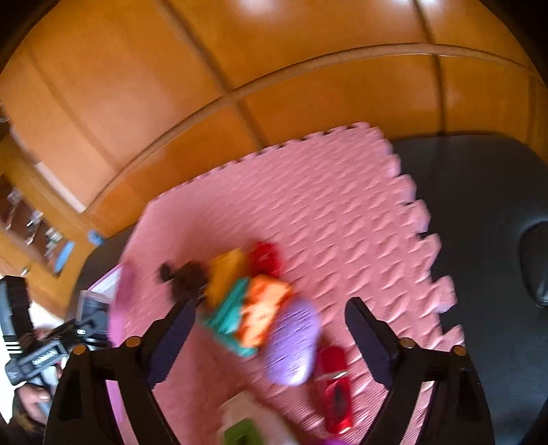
Distance, the spot at (x=323, y=78) to the spot at (x=231, y=60), in cm? No need to be exact.
15 cm
Which is the more distant of the spot at (x=333, y=170) and the spot at (x=422, y=258)?
the spot at (x=333, y=170)
Estimate depth: the spot at (x=291, y=95). (in cm) No need to be exact.
30 cm
The spot at (x=323, y=78) — depth, in cm? No need to be exact.
26 cm
Could you estimate how far the spot at (x=287, y=205) is from the camera, in cm? No need to be exact.
27 cm
How much distance separates the camera from the spot at (x=231, y=60), in cm? No need to be exact.
25 cm
Could you tell me how far apart the spot at (x=291, y=95) and the spot at (x=333, y=170) really are, in cm? No need to be exact.
16 cm
